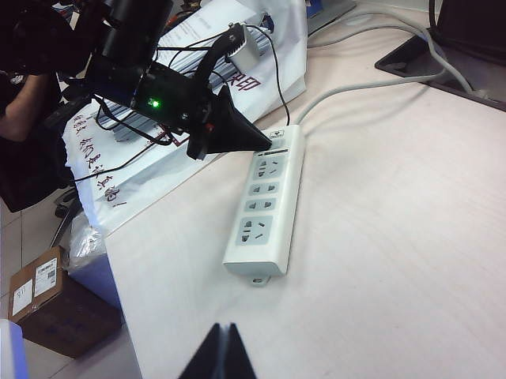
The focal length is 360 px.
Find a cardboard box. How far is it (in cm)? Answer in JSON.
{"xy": [60, 316], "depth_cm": 116.4}
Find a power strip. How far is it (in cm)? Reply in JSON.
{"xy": [257, 253], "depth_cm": 33.3}
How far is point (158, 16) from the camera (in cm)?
34.6
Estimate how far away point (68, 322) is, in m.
1.193
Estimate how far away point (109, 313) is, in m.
1.282
